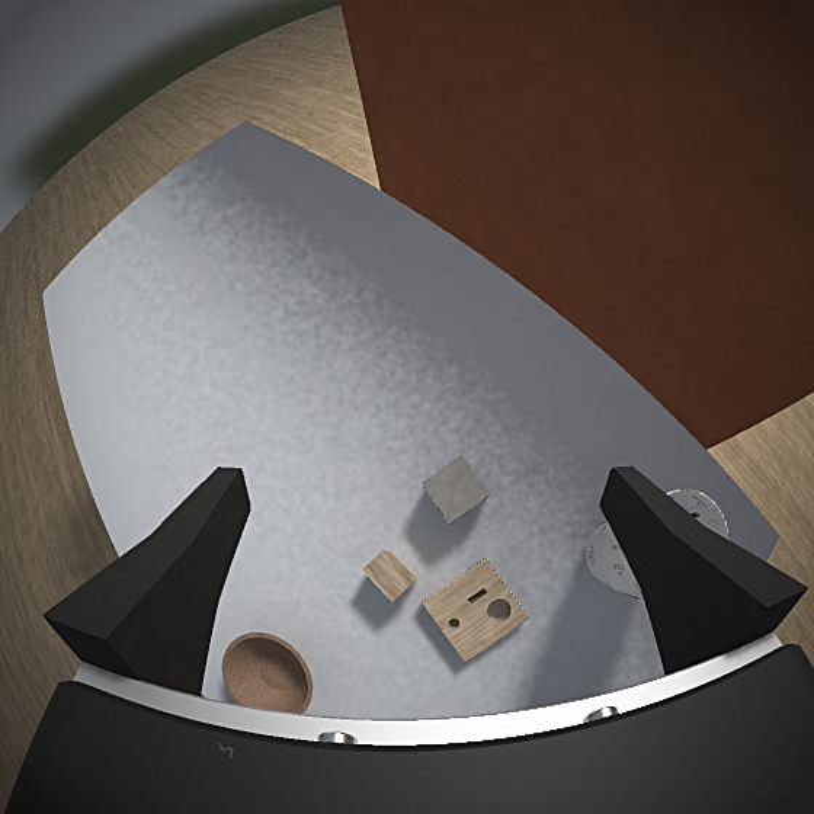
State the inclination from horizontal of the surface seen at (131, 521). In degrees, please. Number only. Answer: 0
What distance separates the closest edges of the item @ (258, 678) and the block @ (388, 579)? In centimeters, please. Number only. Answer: 9
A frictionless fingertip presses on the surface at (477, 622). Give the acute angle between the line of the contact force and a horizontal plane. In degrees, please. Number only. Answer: 90
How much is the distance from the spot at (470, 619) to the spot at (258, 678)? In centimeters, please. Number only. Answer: 20
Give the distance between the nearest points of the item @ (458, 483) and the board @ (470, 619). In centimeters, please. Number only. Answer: 4
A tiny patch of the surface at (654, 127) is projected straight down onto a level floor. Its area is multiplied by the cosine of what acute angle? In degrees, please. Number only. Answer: 90
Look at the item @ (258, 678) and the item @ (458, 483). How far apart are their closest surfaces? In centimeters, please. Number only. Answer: 17
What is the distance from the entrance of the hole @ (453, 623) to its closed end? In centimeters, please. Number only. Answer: 1
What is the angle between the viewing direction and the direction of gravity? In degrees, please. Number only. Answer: 21
